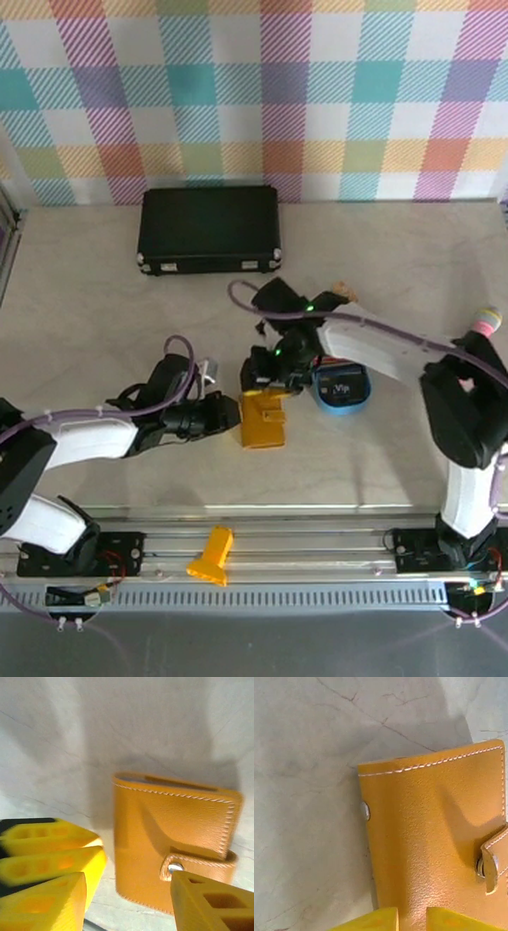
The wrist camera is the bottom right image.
tool tip to the card holder near (433, 848) along axis - 1 inch
Hand cam up/down from the gripper's centerline for the card holder near (433, 848) - Up
